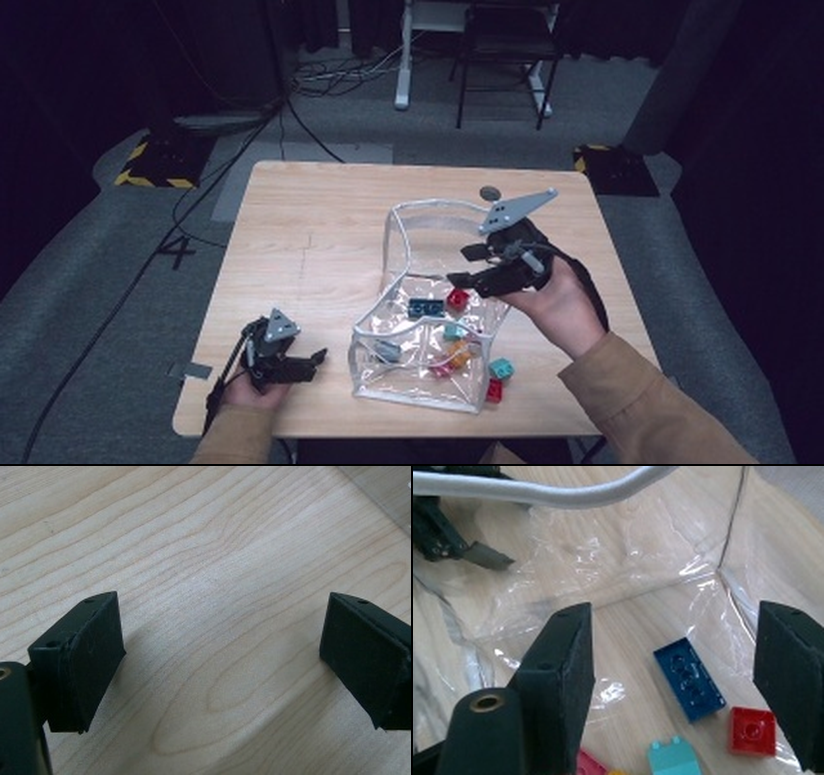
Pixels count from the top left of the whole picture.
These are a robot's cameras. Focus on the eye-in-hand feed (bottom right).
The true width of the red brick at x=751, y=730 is 1.2 in.
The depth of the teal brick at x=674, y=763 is 10.1 in.
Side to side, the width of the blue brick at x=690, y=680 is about 1.2 in.
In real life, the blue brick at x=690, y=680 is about 2.5 in long.
